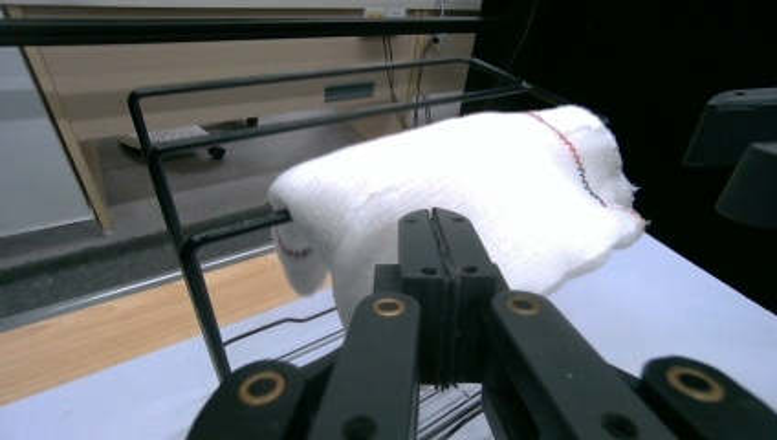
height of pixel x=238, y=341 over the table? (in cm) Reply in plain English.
Its height is 0.0 centimetres.
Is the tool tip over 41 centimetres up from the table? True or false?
false
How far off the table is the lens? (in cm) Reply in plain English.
The camera is at 32.6 centimetres.
